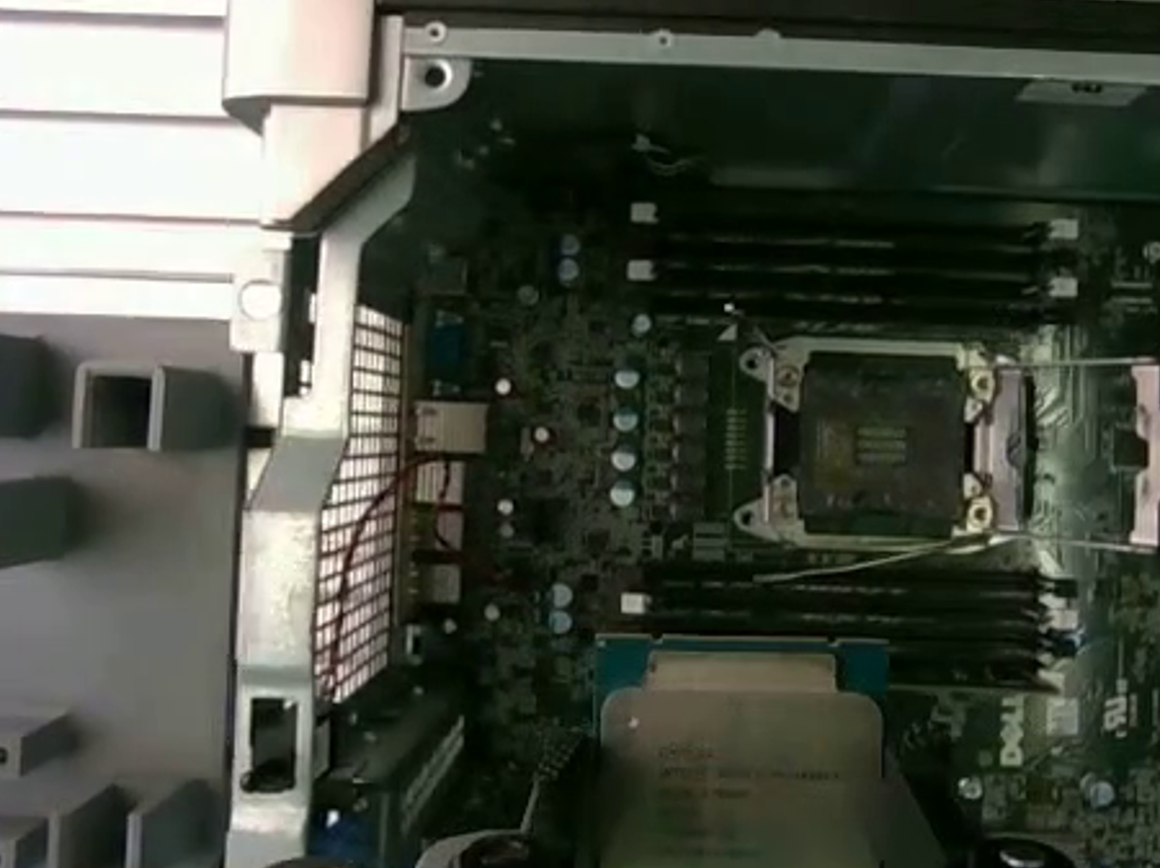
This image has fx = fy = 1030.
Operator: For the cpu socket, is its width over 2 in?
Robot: Yes.
